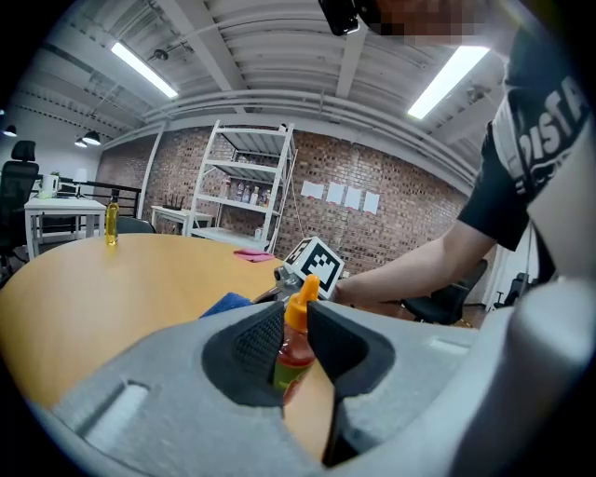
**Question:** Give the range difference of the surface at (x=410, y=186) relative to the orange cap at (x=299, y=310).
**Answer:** 1.73 m

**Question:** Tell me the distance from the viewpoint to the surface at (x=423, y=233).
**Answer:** 1.89 m

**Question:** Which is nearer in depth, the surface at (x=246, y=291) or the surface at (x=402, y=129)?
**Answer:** the surface at (x=246, y=291)

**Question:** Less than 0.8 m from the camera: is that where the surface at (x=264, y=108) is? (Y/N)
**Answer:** N

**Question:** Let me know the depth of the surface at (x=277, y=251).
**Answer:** 2.03 m

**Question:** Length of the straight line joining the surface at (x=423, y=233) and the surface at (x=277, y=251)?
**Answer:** 2.41 m

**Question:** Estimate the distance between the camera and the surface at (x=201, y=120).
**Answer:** 1.89 m

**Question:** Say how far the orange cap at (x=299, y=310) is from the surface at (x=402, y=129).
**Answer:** 2.65 m

